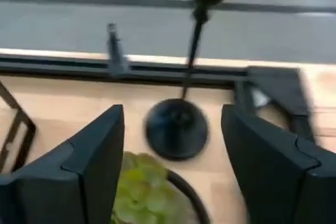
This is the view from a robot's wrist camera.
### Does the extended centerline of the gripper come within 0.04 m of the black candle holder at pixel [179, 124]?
No.

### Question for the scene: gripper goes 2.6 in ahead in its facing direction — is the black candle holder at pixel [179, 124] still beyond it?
Yes.

